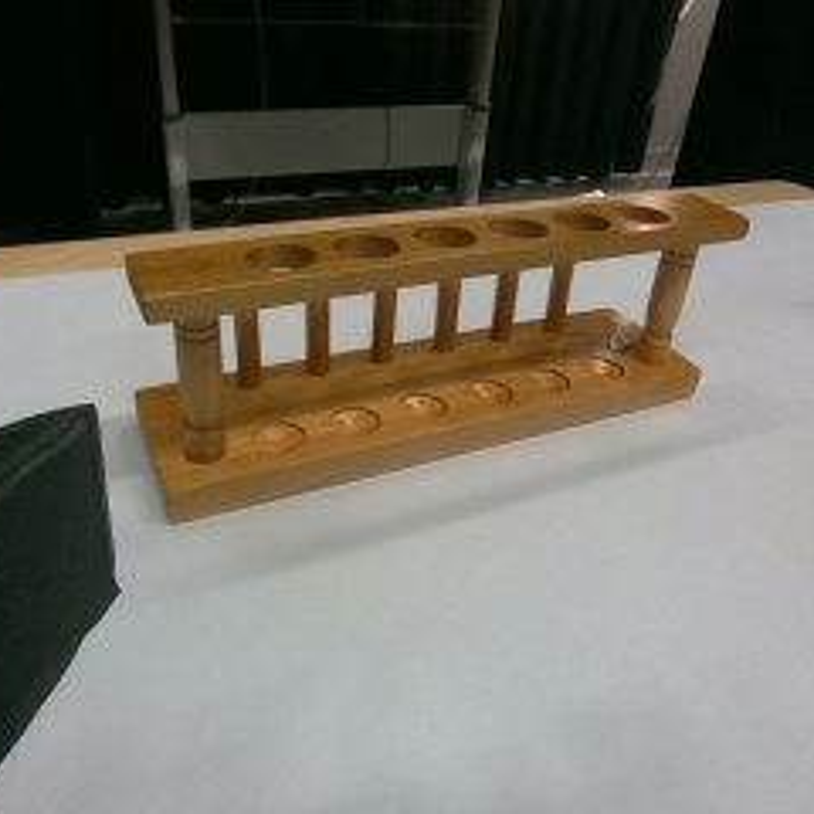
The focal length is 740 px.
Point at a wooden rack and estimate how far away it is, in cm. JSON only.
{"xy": [262, 432], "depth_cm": 27.7}
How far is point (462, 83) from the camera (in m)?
2.23
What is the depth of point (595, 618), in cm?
23.1
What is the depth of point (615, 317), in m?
0.38
